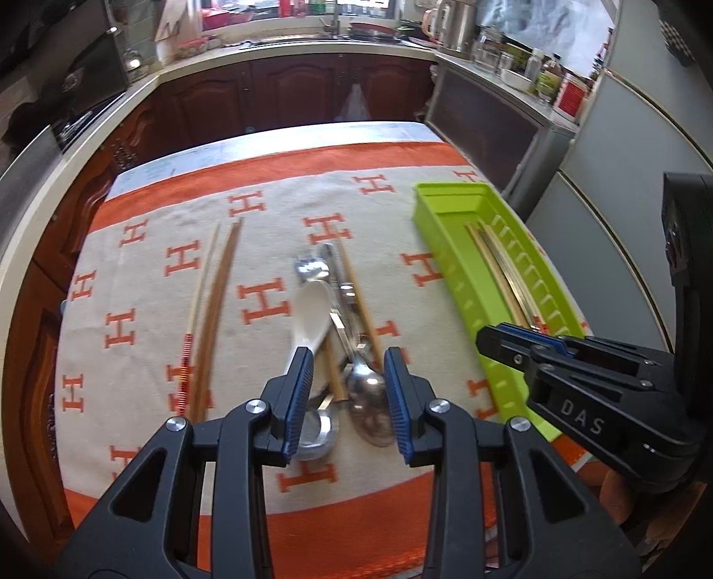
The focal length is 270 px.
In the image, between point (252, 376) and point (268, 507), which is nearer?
point (268, 507)

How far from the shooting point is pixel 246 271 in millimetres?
271

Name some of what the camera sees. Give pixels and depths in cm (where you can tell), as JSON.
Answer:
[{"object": "white ceramic spoon", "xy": [312, 312], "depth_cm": 23.5}, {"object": "chopstick", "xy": [360, 298], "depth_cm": 25.1}, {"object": "grey cabinet", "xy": [624, 178]}, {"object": "green tray", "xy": [450, 250], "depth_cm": 25.1}]

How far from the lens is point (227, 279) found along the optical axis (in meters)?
0.26

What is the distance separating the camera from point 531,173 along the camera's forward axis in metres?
0.61

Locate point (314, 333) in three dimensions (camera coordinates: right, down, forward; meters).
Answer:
(-0.030, 0.046, 0.230)

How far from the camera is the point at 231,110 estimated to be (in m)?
0.82

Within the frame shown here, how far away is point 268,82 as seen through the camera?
77.7 centimetres

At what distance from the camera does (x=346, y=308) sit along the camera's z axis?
24.9 cm

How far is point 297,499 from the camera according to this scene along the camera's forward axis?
158 millimetres

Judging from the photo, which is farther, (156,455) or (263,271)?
(263,271)

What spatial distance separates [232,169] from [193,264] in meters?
0.18

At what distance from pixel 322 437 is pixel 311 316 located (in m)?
0.10

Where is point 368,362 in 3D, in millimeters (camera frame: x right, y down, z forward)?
(16, 69, 221)

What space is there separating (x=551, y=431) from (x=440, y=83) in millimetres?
1177

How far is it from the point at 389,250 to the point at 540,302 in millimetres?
188

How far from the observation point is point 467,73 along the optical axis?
2.212 ft

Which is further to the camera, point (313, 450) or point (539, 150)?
point (539, 150)
